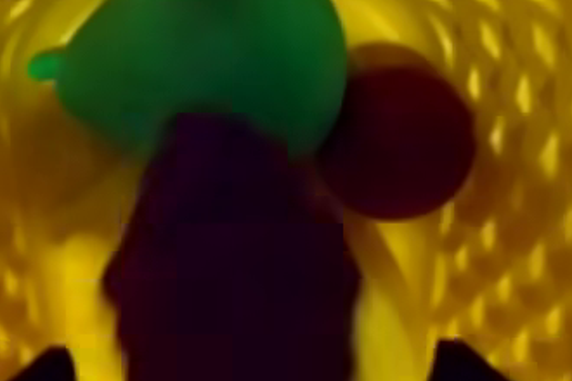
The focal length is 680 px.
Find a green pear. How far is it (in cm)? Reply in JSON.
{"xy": [205, 37], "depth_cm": 15.9}
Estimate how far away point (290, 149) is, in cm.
17.1
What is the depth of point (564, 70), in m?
0.156
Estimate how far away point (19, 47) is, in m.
0.174
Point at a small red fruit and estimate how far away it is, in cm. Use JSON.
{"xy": [397, 134], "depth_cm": 18.7}
